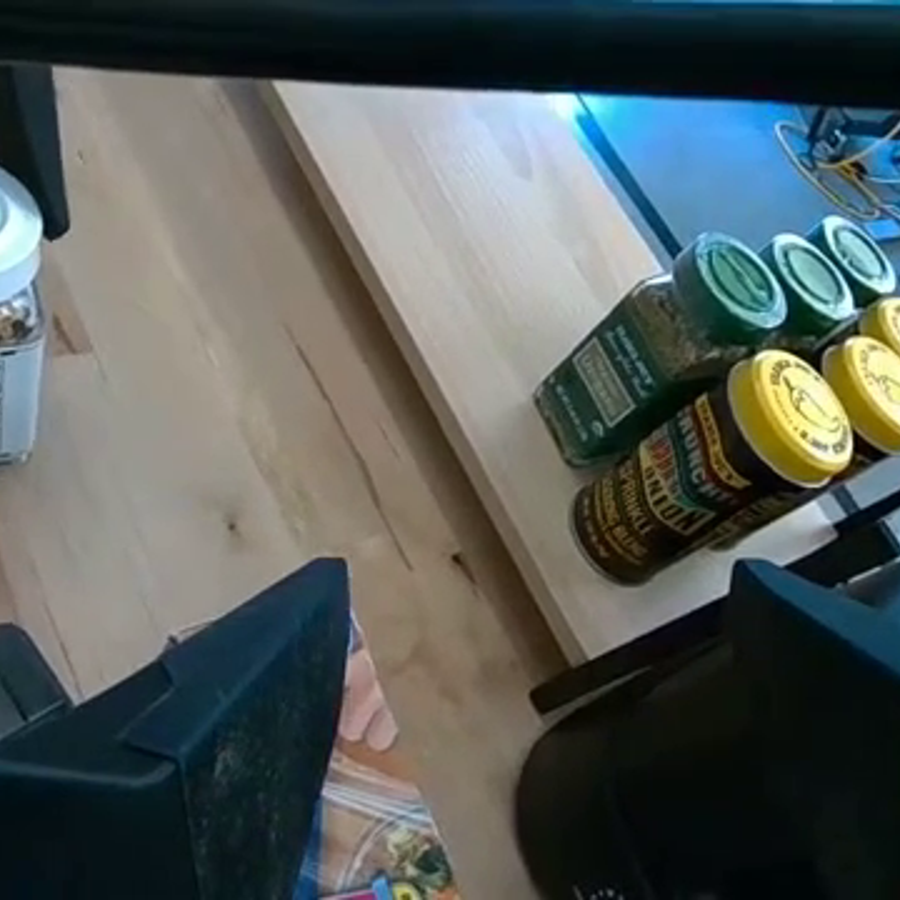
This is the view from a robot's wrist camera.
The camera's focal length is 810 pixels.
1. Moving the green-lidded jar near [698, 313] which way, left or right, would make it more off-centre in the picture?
right
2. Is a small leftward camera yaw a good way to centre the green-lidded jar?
no
